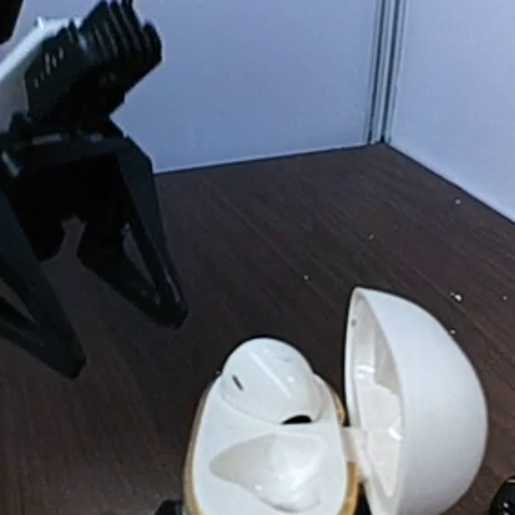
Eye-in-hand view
If a robot that mixes up left and right were told to grab the one on the right in this view, which of the white earbud at 269,383 or the lid at 414,392 would it grab? The white earbud
When swapping the lid at 414,392 and the white earbud at 269,383, which object travels toward the left of the frame: the white earbud at 269,383 or the lid at 414,392? The lid
